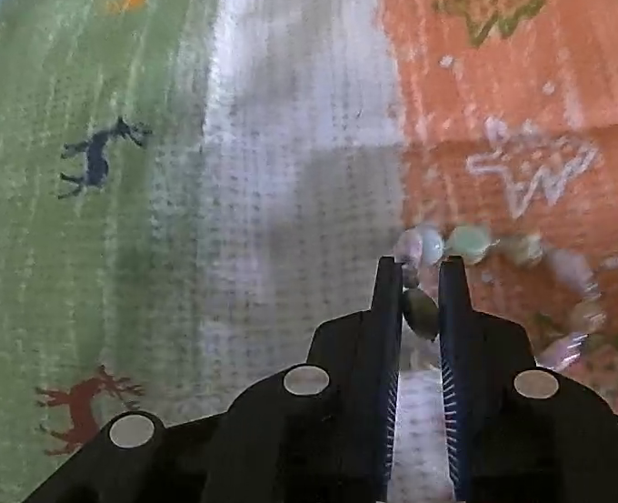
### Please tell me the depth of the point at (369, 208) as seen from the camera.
16.5 centimeters.

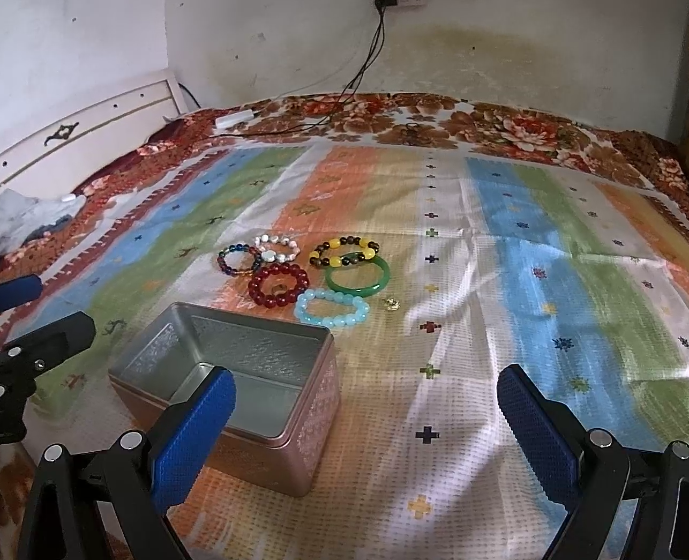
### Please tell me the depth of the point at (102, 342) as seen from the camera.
28.7 centimeters.

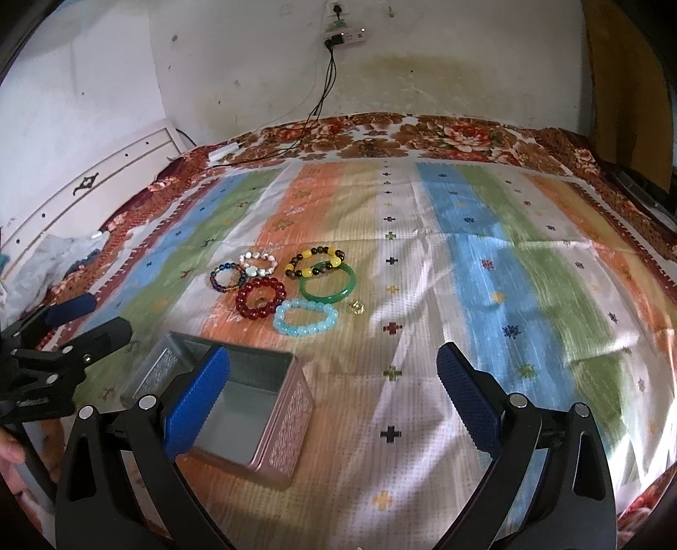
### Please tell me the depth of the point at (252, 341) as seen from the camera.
27.6 centimeters.

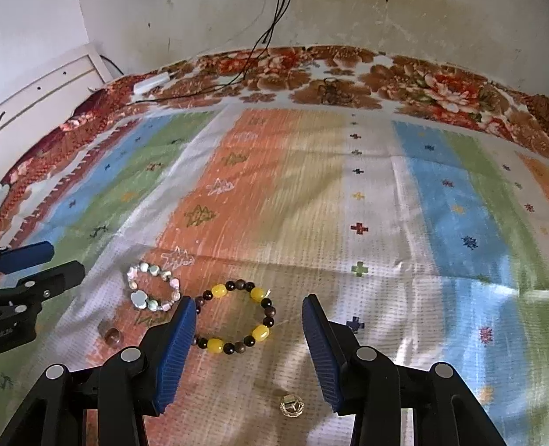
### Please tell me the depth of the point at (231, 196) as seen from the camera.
35.3 centimeters.

